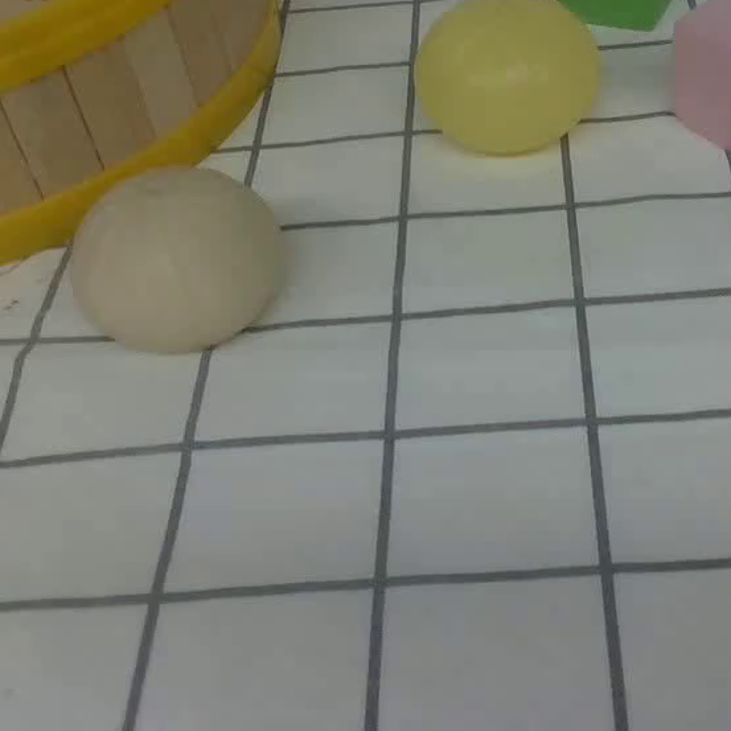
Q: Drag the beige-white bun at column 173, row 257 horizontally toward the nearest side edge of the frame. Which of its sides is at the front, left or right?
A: left
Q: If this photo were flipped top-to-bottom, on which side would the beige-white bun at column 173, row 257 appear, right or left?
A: left
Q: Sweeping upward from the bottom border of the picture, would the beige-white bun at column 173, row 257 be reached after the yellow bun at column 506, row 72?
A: no
